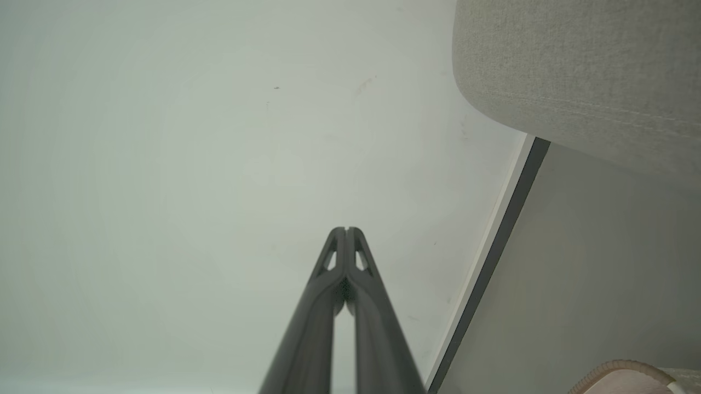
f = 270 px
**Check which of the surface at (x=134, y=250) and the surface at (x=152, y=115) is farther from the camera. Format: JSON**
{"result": "surface at (x=134, y=250)"}

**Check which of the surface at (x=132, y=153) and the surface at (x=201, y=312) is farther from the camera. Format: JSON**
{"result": "surface at (x=201, y=312)"}

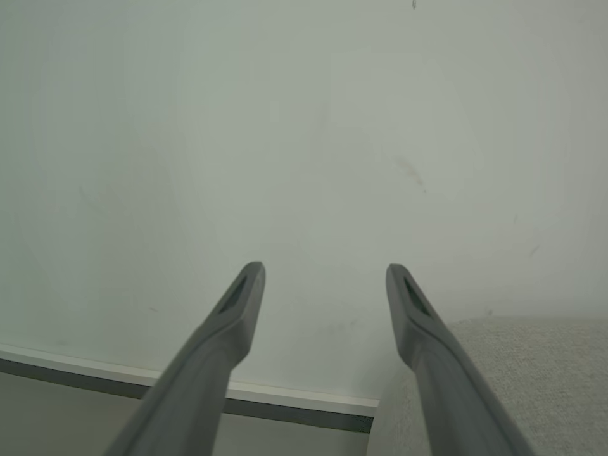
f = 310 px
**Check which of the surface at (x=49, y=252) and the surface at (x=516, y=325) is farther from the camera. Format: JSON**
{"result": "surface at (x=49, y=252)"}

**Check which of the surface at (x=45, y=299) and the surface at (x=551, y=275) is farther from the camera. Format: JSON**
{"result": "surface at (x=45, y=299)"}

